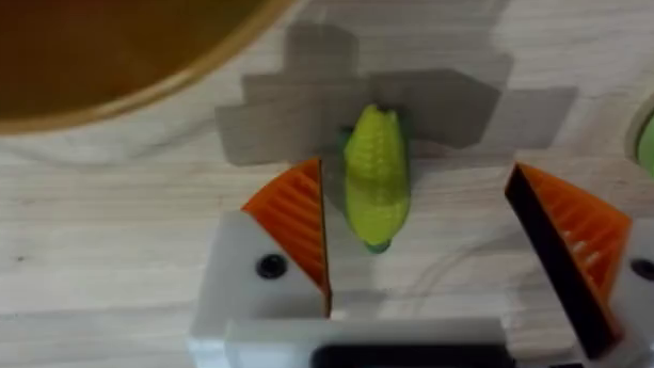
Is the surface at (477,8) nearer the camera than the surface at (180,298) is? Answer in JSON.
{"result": true}

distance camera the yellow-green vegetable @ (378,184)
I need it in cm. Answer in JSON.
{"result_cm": 19.1}

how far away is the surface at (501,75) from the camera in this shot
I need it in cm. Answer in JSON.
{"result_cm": 18.6}

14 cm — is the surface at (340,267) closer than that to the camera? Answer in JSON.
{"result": false}

